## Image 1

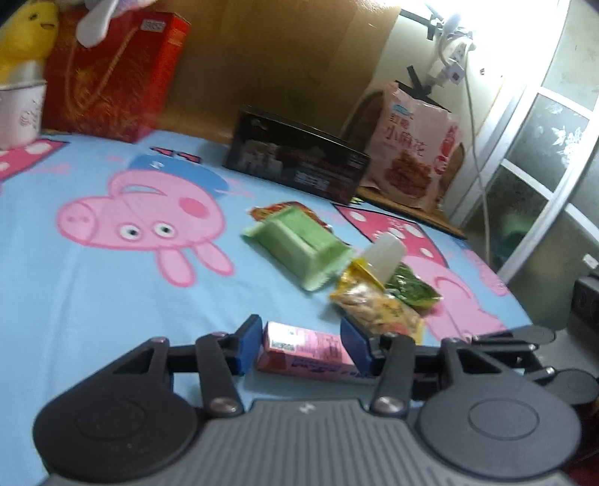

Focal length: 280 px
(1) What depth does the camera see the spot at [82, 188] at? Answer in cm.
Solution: 19.8 cm or so.
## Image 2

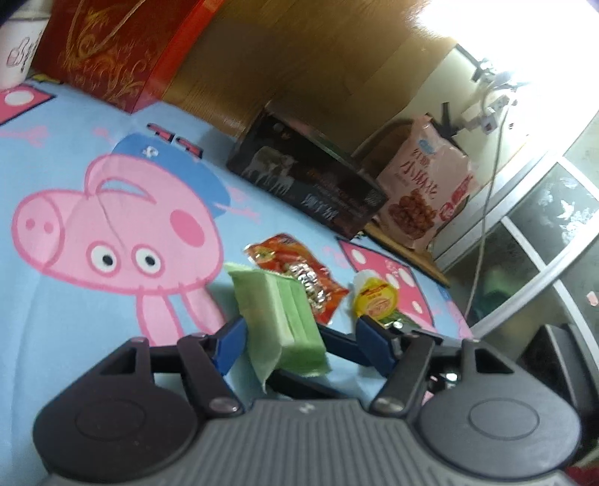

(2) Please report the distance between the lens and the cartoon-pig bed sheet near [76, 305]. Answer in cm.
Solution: Close to 10.3 cm.
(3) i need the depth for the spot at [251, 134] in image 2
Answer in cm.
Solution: About 28.6 cm.
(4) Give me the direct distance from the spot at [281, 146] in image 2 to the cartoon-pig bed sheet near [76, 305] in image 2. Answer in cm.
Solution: Just about 26.1 cm.
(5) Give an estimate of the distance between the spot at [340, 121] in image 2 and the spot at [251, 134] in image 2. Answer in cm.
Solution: It's about 23.5 cm.
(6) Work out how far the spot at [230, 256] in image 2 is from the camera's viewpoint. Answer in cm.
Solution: The spot at [230, 256] in image 2 sits about 21.1 cm away.
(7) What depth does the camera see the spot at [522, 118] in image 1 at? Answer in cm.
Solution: Maybe 54.0 cm.
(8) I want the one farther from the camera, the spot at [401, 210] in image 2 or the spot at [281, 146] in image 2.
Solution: The farther one is the spot at [401, 210] in image 2.
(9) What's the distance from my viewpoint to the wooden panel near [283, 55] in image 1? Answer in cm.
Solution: Close to 40.4 cm.
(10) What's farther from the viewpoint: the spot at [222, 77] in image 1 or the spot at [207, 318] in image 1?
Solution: That's the spot at [222, 77] in image 1.
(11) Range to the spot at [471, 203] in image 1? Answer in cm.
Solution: The depth is 71.2 cm.
